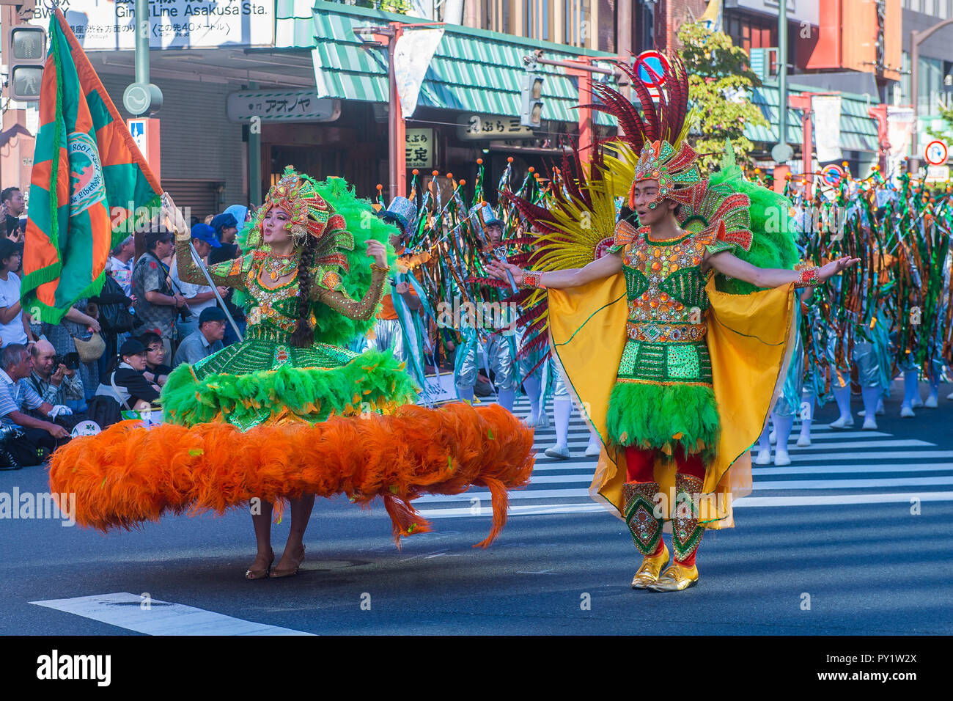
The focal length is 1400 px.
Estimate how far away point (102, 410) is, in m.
10.242
